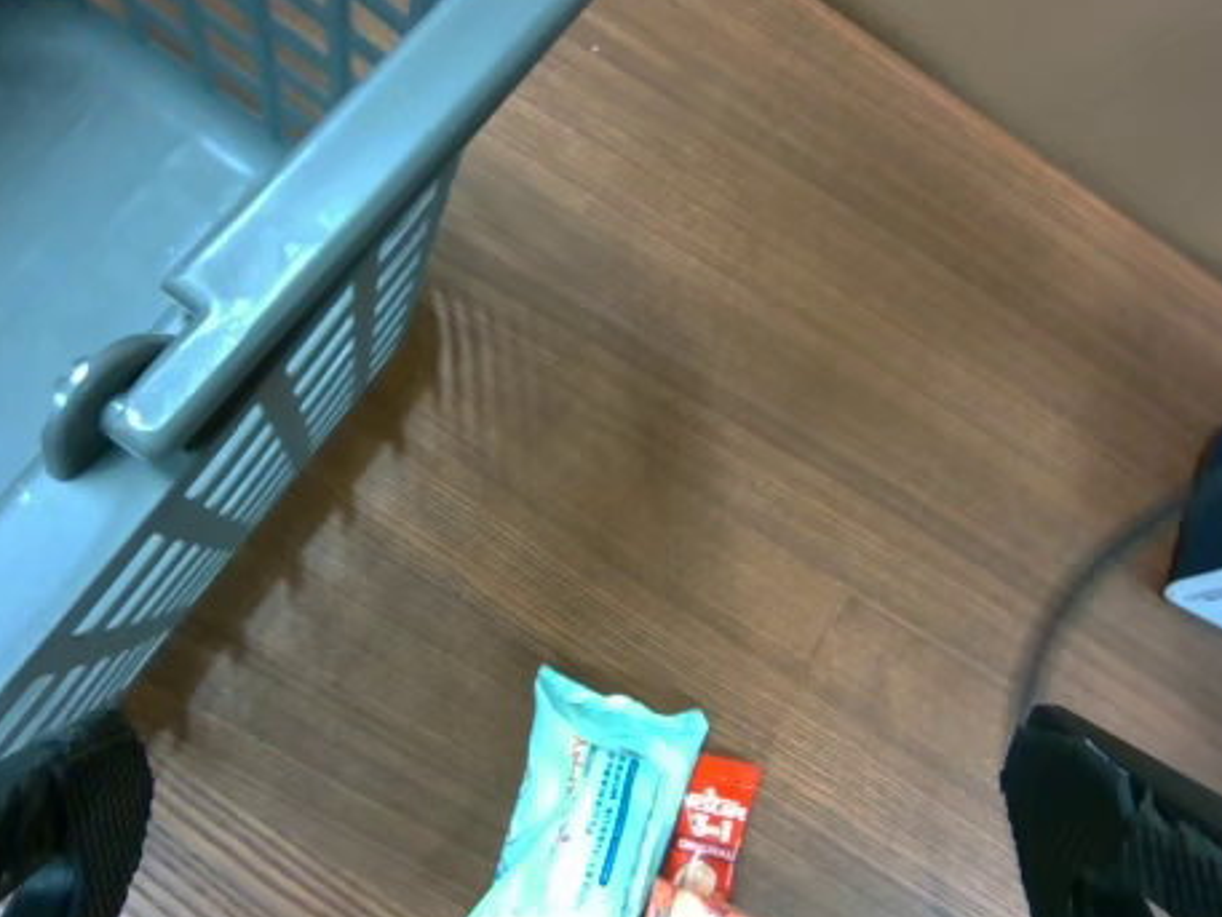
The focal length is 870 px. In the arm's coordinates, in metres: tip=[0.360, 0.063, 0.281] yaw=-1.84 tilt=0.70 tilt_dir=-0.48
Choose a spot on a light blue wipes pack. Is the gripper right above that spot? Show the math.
Light blue wipes pack: at (613, 752)
Where the gripper would land: (457, 677)
Offset right in the image ≈ 0.067 m
Offset up in the image ≈ -0.030 m
Image right, in the arm's axes = (cos(yaw), sin(yaw)) = (cos(-1.84), sin(-1.84)) = (-0.266, -0.964)
Image up, in the arm's axes = (-sin(yaw), cos(yaw)) = (0.964, -0.266)
Move = offset right * image right + offset up * image up = 0.067 * (-0.266, -0.964) + (-0.030) * (0.964, -0.266) = (-0.047, -0.057) m
New position = tip + move = (0.360, 0.063) + (-0.047, -0.057) = (0.313, 0.006) m
Distance to move = sqrt((-0.047)^2 + (-0.057)^2) = 0.074 m
Lined up (within 0.02 m)? 0.074 >= 0.02, so no
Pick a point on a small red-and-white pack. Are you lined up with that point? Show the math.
Small red-and-white pack: at (725, 779)
Where the gripper would land: (457, 677)
Offset right in the image ≈ 0.120 m
Offset up in the image ≈ -0.043 m
Image right, in the arm's axes = (cos(yaw), sin(yaw)) = (cos(-1.84), sin(-1.84)) = (-0.266, -0.964)
Image up, in the arm's axes = (-sin(yaw), cos(yaw)) = (0.964, -0.266)
Move = offset right * image right + offset up * image up = 0.120 * (-0.266, -0.964) + (-0.043) * (0.964, -0.266) = (-0.073, -0.104) m
New position = tip + move = (0.360, 0.063) + (-0.073, -0.104) = (0.287, -0.041) m
Distance to move = sqrt((-0.073)^2 + (-0.104)^2) = 0.127 m
Lined up (within 0.02 m)? 0.127 >= 0.02, so no
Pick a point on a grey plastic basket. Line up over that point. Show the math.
Grey plastic basket: at (41, 140)
Where the gripper would land: (457, 677)
Offset right in the image ≈ -0.189 m
Offset up in the image ≈ 0.222 m
Image right, in the arm's axes = (cos(yaw), sin(yaw)) = (cos(-1.84), sin(-1.84)) = (-0.266, -0.964)
Image up, in the arm's axes = (-sin(yaw), cos(yaw)) = (0.964, -0.266)
Move = offset right * image right + offset up * image up = -0.189 * (-0.266, -0.964) + 0.222 * (0.964, -0.266) = (0.264, 0.123) m
New position = tip + move = (0.360, 0.063) + (0.264, 0.123) = (0.624, 0.186) m
Distance to move = sqrt(0.264^2 + 0.123^2) = 0.291 m
Already lined up (within 0.02 m)? 0.291 >= 0.02, so no
